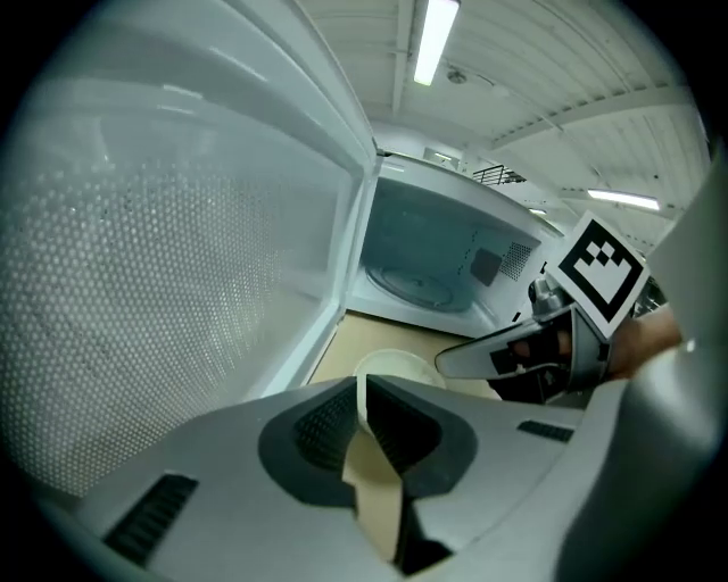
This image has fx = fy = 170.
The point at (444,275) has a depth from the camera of 18.8 in.
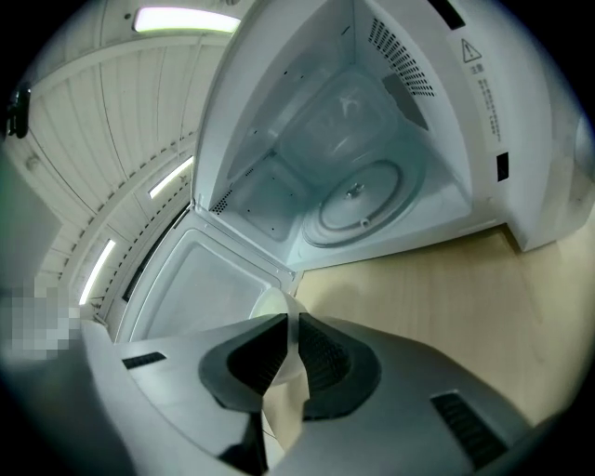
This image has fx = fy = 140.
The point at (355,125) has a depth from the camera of 9.4 in.
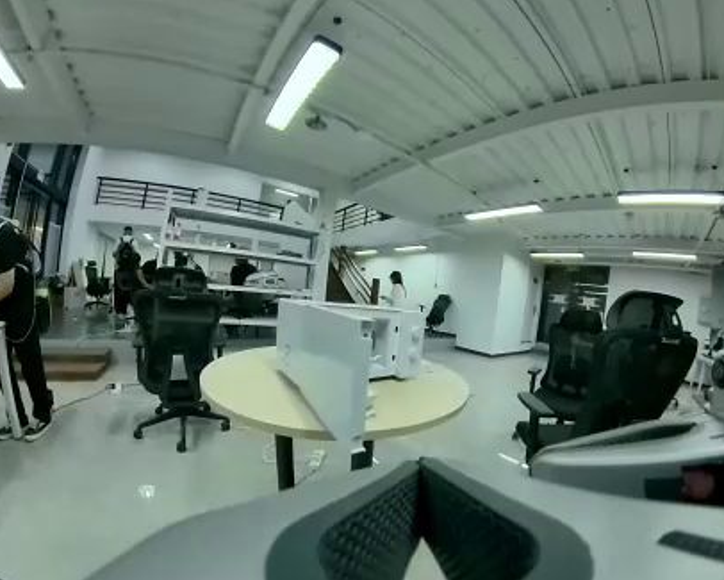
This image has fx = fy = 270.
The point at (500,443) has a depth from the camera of 71.6 in.
